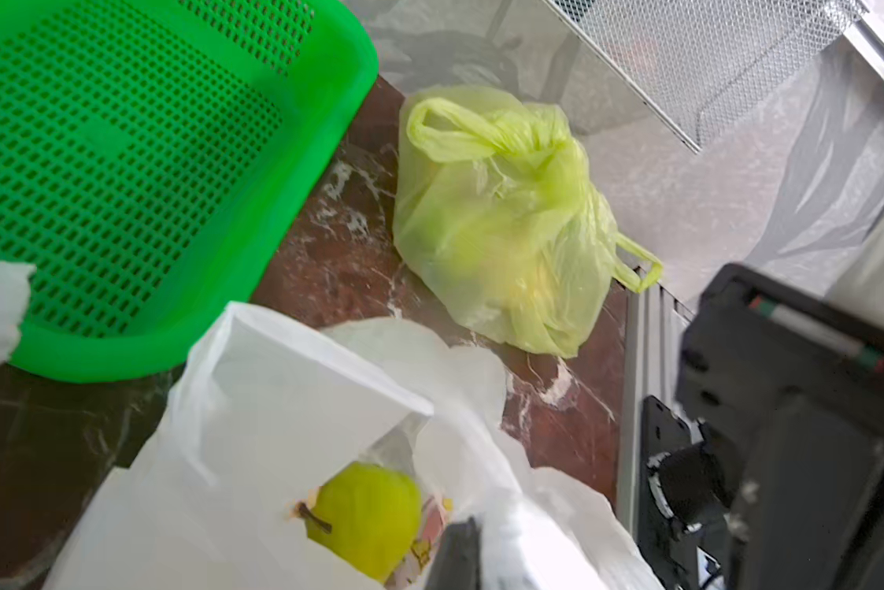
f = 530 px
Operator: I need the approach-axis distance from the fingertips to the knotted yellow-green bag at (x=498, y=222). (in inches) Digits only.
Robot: 14.0
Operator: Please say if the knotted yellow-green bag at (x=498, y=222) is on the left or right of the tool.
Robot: right
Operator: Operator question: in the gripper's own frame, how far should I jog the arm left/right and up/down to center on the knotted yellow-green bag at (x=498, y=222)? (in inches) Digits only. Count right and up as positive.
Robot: 0.6, -3.9
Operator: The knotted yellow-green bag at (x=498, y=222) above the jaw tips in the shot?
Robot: yes
